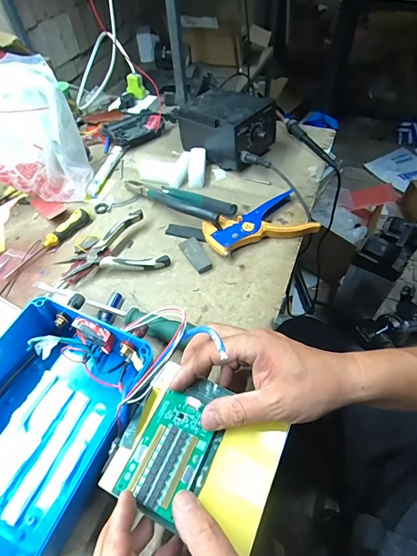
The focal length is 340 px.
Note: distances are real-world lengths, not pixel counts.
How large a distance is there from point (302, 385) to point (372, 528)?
18.8 cm

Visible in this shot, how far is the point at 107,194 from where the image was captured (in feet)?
1.938

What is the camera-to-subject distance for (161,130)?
715 mm

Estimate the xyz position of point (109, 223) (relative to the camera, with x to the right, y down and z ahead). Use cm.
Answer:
(-16.2, -8.9, 55.7)

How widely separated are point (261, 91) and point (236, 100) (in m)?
1.407

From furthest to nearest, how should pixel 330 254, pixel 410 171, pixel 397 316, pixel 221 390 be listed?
pixel 410 171, pixel 330 254, pixel 397 316, pixel 221 390

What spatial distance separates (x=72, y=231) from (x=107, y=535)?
41.3cm

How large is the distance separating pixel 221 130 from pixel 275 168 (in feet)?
0.364

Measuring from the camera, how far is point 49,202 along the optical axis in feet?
1.914

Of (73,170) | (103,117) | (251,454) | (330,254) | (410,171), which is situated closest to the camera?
(251,454)

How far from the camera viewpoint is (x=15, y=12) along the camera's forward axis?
778 millimetres

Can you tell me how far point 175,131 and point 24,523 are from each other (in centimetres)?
65.5

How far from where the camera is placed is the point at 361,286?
3.394ft

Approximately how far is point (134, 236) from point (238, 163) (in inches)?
8.71

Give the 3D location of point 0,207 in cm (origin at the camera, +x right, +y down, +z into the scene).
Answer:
(-35.7, -12.1, 58.3)

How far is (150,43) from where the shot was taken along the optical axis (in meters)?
1.210

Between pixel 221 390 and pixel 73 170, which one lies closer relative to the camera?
pixel 221 390

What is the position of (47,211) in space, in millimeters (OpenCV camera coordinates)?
(-271, -112, 572)

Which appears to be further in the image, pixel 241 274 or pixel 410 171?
pixel 410 171

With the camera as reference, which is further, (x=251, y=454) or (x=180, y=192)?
(x=180, y=192)

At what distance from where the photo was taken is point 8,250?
0.527 meters

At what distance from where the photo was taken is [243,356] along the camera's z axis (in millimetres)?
300

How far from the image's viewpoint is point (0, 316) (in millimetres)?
452
